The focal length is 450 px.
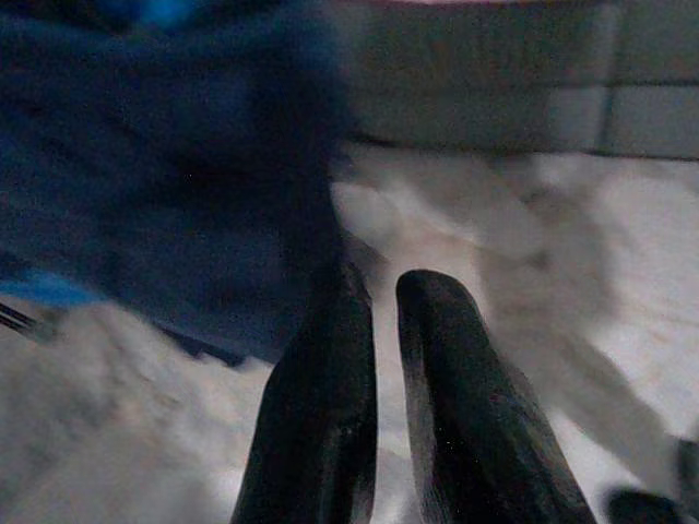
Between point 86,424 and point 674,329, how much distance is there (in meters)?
1.13

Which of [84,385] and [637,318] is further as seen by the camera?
[84,385]

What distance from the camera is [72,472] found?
88.8 cm

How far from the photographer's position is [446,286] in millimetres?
86

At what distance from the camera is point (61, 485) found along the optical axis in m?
0.88

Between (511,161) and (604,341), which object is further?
(511,161)

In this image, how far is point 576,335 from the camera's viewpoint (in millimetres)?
731

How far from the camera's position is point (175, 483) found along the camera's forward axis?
0.82 metres

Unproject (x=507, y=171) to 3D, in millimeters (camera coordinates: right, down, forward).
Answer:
(339, -197, 968)

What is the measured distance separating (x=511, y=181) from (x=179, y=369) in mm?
818

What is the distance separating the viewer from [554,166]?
0.94 metres

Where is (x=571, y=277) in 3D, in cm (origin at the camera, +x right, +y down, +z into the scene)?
(39.8, 2.9, 80.0)

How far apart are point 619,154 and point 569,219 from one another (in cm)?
18.0

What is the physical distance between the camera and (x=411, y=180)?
1.04m

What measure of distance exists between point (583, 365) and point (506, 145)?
47.7 centimetres

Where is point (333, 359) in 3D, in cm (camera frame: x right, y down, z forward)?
(-0.3, 1.4, 6.2)

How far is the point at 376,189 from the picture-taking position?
3.481 feet

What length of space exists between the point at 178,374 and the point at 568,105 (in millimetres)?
944

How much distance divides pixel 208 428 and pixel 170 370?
0.568 ft

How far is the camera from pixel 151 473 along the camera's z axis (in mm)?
839
